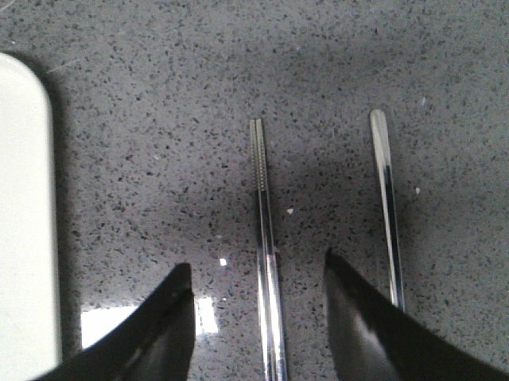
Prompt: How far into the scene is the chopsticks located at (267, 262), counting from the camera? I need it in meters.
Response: 0.210 m

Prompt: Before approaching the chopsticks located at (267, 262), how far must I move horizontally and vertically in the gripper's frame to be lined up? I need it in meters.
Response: Right: 0.005 m; down: 0.044 m

